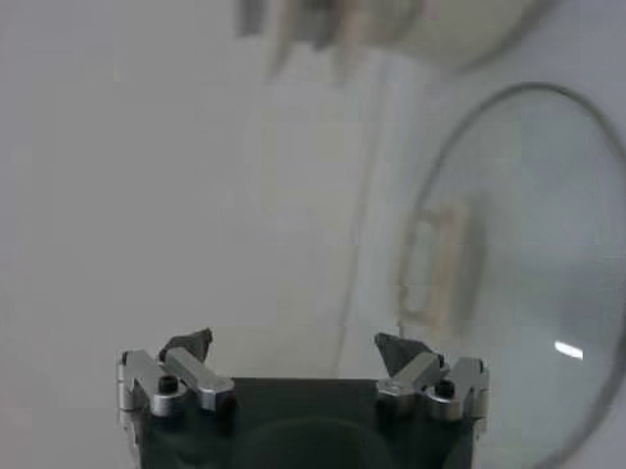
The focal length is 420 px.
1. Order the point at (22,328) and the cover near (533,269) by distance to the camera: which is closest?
the cover near (533,269)
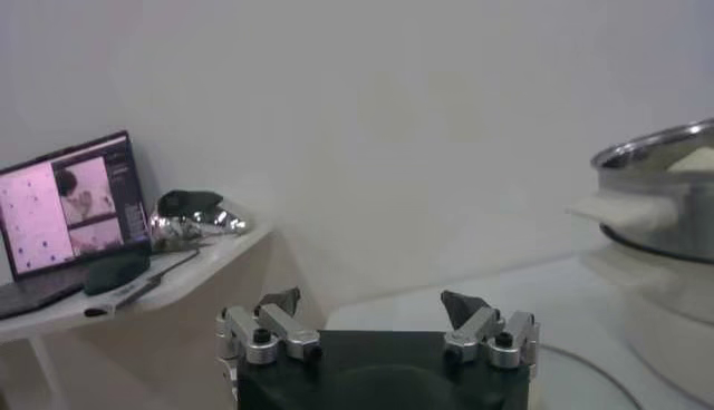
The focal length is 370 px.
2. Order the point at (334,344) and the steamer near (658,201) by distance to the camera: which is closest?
the point at (334,344)
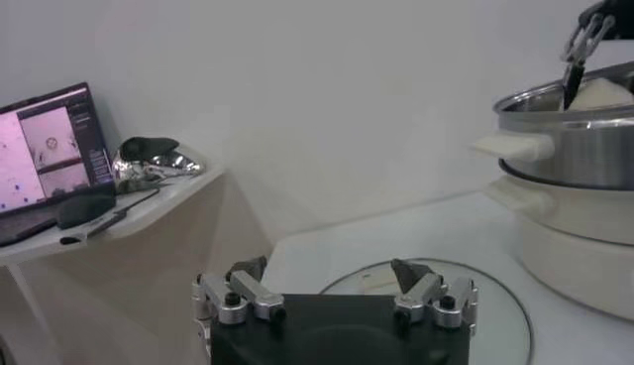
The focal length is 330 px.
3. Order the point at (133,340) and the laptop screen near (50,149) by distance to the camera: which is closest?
the laptop screen near (50,149)
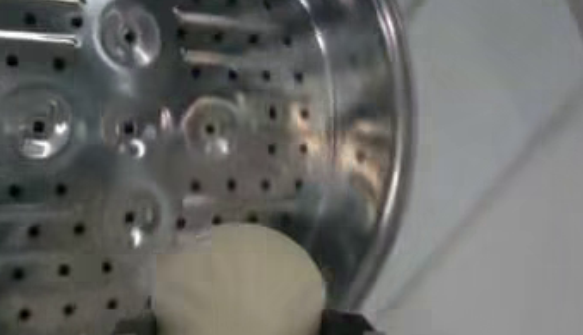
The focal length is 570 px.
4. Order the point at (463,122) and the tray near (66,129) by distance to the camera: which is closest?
the tray near (66,129)
